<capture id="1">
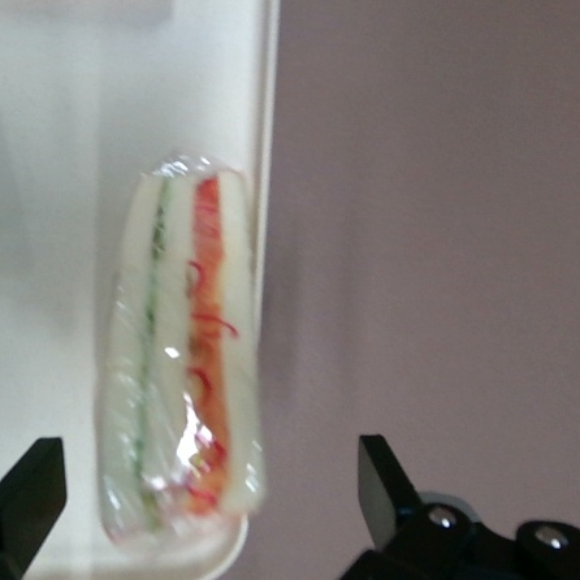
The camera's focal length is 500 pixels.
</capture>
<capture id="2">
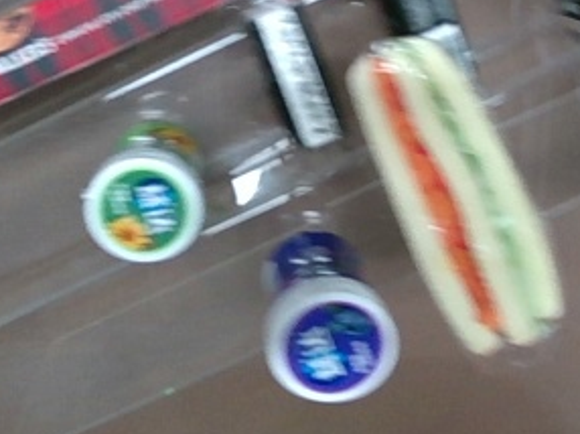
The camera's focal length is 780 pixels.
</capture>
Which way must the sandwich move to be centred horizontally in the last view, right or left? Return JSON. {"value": "left"}
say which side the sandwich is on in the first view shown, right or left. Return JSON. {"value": "left"}
